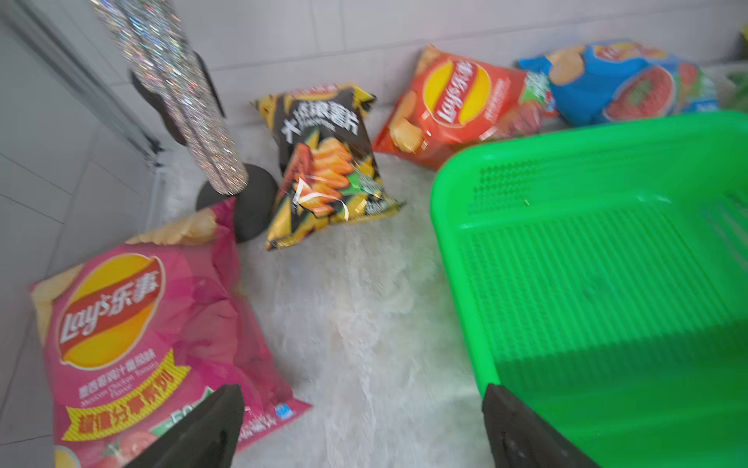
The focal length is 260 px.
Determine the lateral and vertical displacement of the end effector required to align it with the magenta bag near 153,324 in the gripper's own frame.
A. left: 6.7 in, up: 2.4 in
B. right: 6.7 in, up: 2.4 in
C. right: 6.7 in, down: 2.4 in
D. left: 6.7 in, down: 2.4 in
D.
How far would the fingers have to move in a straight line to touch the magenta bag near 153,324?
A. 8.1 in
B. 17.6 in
A.
